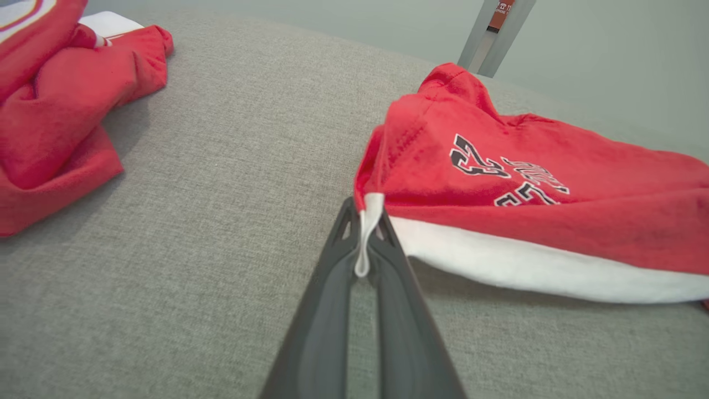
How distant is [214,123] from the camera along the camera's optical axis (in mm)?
180

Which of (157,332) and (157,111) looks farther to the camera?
(157,111)

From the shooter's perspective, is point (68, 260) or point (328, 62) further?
point (328, 62)

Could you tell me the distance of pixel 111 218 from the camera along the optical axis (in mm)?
127

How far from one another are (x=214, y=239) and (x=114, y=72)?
0.370 feet

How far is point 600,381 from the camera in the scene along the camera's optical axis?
12.1 cm

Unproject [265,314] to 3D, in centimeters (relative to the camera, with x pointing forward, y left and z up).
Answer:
(11.5, 3.8, -5.3)

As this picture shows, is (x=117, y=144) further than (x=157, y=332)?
Yes

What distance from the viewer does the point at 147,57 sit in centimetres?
19.9

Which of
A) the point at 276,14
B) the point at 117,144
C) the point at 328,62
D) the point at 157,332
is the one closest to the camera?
the point at 157,332

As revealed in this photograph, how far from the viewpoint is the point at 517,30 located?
22.59 inches

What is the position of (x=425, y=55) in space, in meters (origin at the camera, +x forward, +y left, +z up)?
(0.630, -0.168, 0.319)

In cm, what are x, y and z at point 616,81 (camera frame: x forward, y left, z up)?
(62.0, -63.3, 26.4)

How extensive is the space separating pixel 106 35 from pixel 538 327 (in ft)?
1.208

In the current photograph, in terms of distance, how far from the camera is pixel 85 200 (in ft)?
0.425

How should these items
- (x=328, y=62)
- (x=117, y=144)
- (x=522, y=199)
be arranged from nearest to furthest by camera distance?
(x=522, y=199) → (x=117, y=144) → (x=328, y=62)

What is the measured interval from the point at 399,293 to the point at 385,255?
12mm

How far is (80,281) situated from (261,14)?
25.98 inches

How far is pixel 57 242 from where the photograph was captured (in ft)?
0.380

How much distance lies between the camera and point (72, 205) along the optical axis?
127mm

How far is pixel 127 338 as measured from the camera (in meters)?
0.102

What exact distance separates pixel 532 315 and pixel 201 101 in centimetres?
24.6

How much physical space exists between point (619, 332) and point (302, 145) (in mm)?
211
